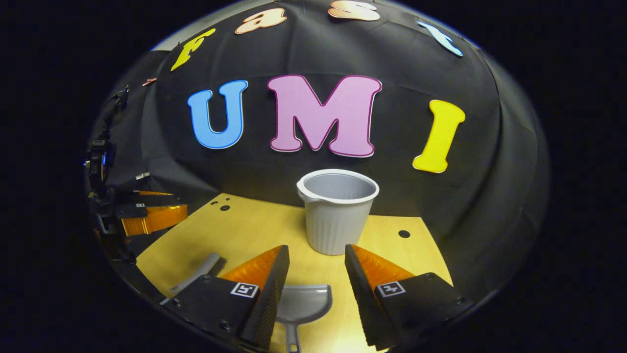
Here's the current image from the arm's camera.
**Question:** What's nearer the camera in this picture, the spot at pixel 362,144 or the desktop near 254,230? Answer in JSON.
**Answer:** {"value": "spot at pixel 362,144"}

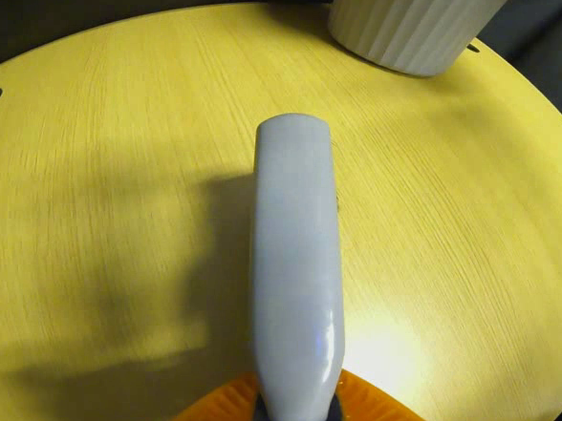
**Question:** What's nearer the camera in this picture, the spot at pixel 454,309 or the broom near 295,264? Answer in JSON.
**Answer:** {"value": "broom near 295,264"}

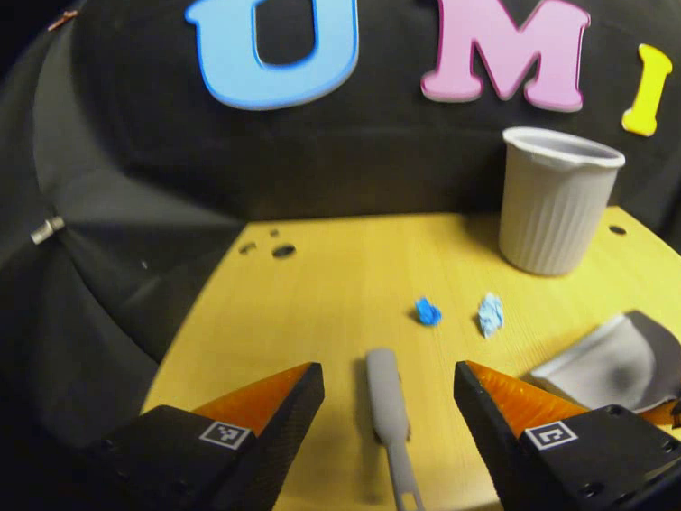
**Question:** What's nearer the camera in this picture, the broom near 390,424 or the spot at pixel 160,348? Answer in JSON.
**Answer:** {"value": "broom near 390,424"}

